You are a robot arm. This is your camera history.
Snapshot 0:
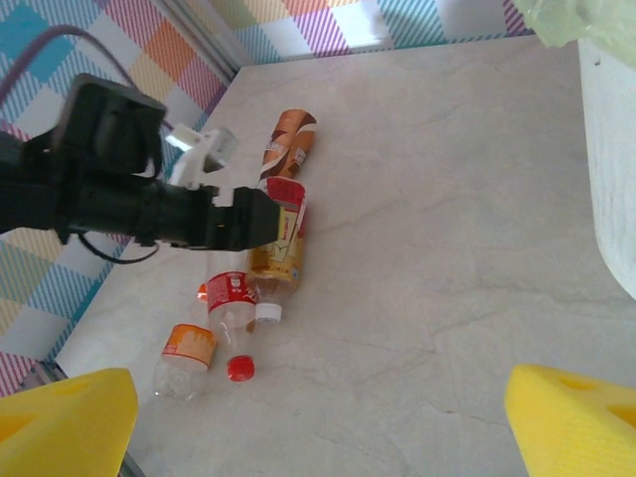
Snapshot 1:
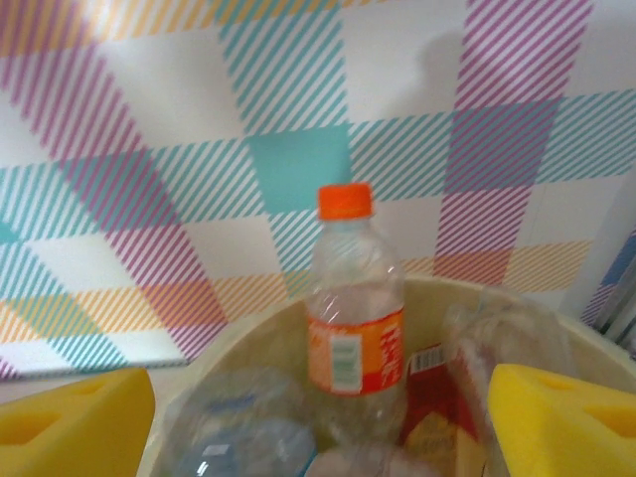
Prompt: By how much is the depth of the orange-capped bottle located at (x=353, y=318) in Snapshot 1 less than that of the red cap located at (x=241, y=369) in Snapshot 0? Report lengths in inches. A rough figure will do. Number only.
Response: 9

